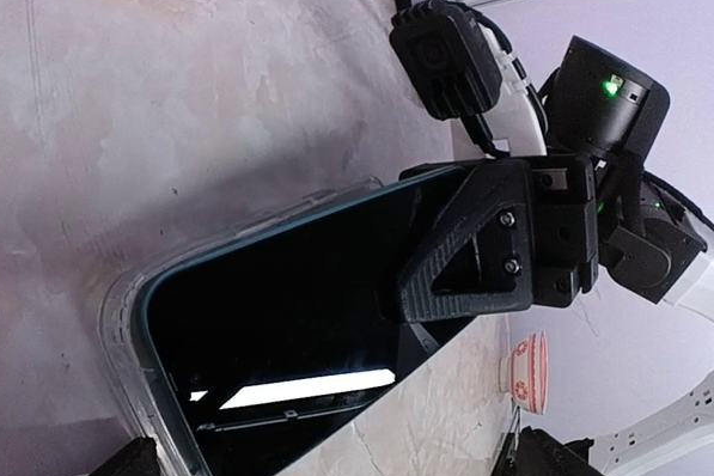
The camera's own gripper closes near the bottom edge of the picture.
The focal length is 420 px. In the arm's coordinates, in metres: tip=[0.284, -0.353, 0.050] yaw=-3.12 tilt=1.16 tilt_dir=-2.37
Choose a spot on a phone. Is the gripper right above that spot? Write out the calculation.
Phone: at (274, 336)
Where the gripper would land: (253, 448)
Error right in the picture ~ 0.002 m
Error up in the picture ~ 0.032 m
Picture right, in the arm's axes = (cos(yaw), sin(yaw)) = (cos(-3.12), sin(-3.12)) = (-1.000, -0.022)
Picture up, in the arm's axes = (-sin(yaw), cos(yaw)) = (0.022, -1.000)
Move = error right * picture right + error up * picture up = 0.002 * (-1.000, -0.022) + 0.032 * (0.022, -1.000) = (-0.001, -0.032) m
Goal = tip + move = (0.284, -0.353) + (-0.001, -0.032) = (0.283, -0.385) m
Distance to move = sqrt((-0.001)**2 + (-0.032)**2) = 0.032 m
Lined up (within 0.02 m)? 0.032 >= 0.02, so no
